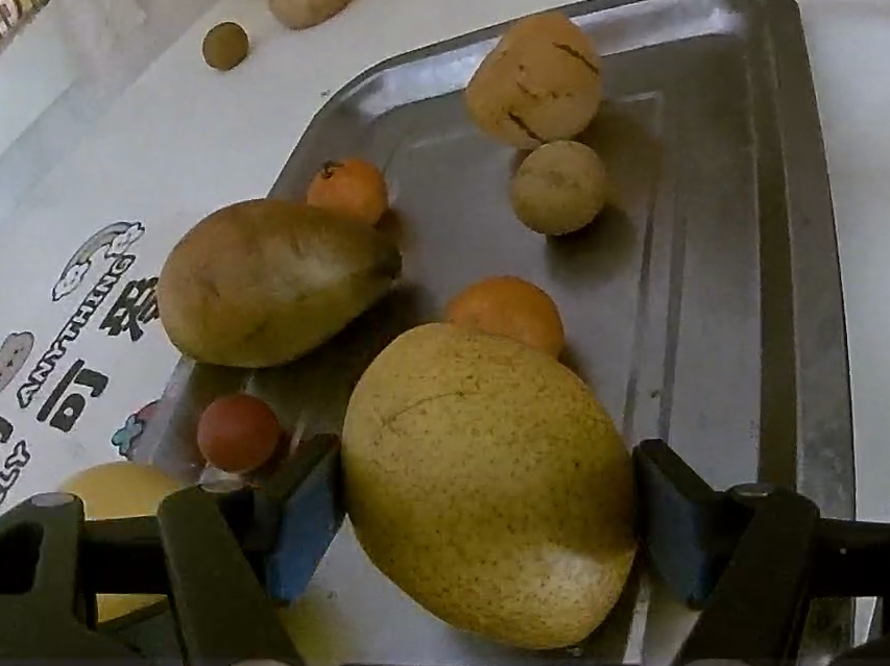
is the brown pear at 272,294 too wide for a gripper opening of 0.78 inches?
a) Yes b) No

a

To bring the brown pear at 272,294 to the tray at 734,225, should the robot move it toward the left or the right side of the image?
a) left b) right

b

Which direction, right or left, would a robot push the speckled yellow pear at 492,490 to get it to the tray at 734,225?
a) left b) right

b

